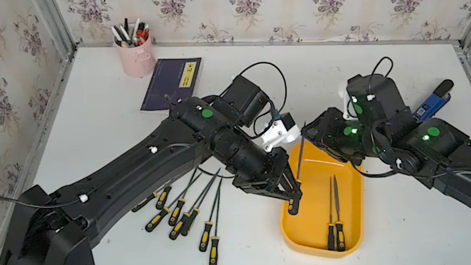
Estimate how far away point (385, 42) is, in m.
1.265
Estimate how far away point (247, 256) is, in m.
0.856
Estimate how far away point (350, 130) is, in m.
0.661
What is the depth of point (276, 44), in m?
1.267
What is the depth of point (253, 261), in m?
0.848
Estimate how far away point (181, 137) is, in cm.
53.9
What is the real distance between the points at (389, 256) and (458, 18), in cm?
73.2
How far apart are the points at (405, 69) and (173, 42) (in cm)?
67.7
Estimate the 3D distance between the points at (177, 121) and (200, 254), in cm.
41.4
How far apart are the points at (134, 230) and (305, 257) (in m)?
0.361
